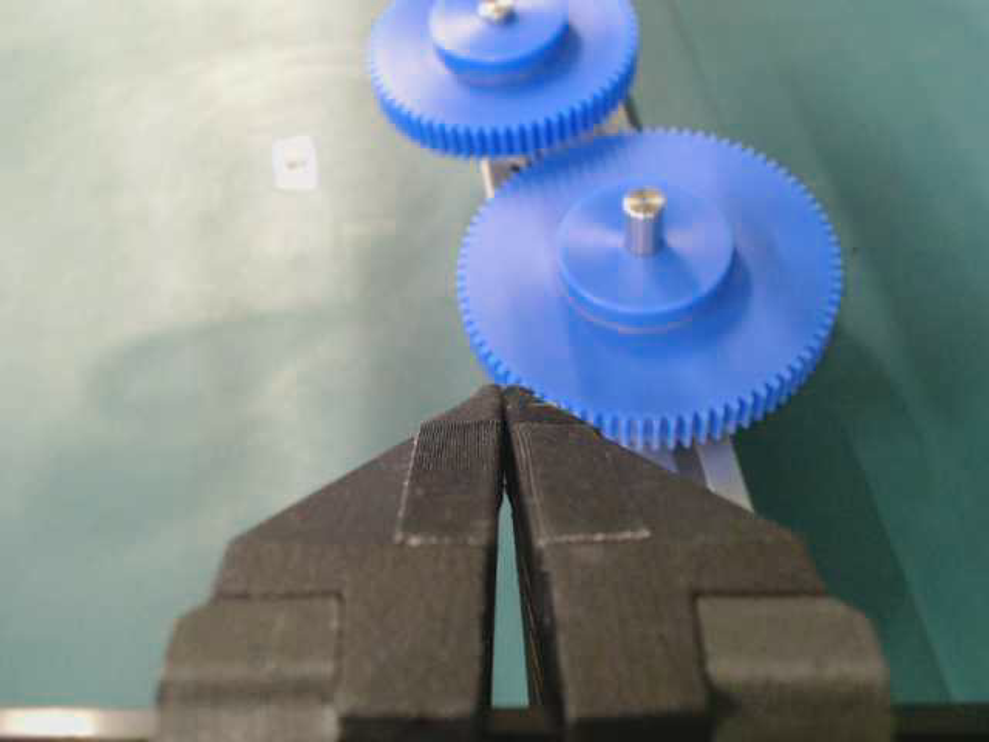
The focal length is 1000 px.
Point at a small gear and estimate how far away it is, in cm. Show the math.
Position in the image: (479, 78)
Endpoints: (371, 78), (632, 78)
Span in pixels = 632 - 371 = 261 px
Physical span ~ 8.5 cm
Depth = focal length * physical span / span in pixels = 1000 * 8.5 / 261 = 32.6 cm
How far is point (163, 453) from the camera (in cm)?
36.0
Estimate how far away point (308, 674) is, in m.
0.078
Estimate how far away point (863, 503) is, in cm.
31.5
